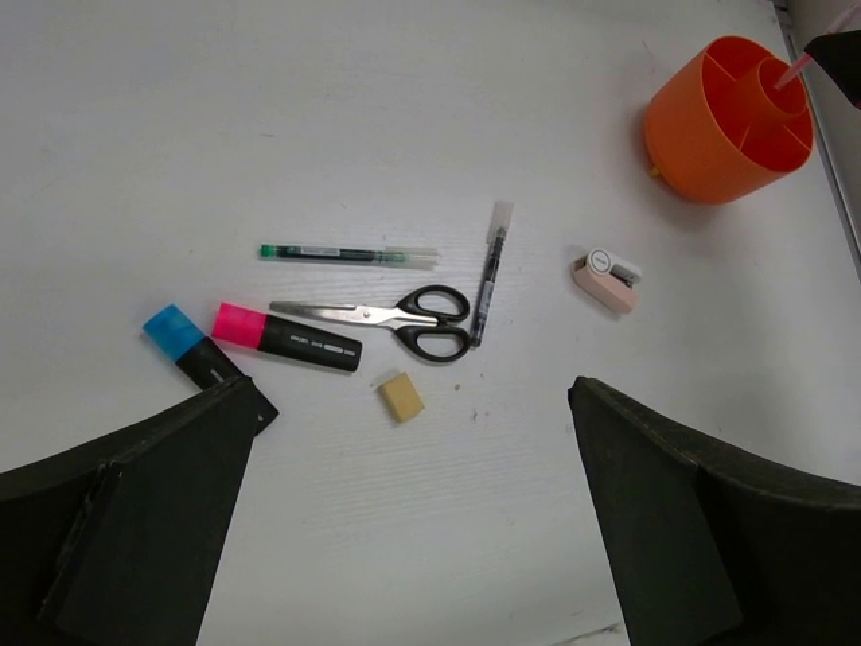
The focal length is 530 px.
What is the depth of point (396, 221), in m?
0.439
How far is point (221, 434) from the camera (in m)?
0.125
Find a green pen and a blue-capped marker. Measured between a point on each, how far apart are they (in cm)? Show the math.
Green pen: pixel (393, 256), depth: about 42.7 cm
Blue-capped marker: pixel (171, 330), depth: about 34.5 cm
Offset across the image: about 15.2 cm
Depth offset = 42.7 - 34.5 = 8.2 cm
Total distance = sqrt(offset across the image^2 + depth offset^2) = sqrt(15.2^2 + 8.2^2) = 17.3 cm
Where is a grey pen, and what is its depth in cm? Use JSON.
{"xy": [503, 209], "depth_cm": 48.1}
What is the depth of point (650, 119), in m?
0.538
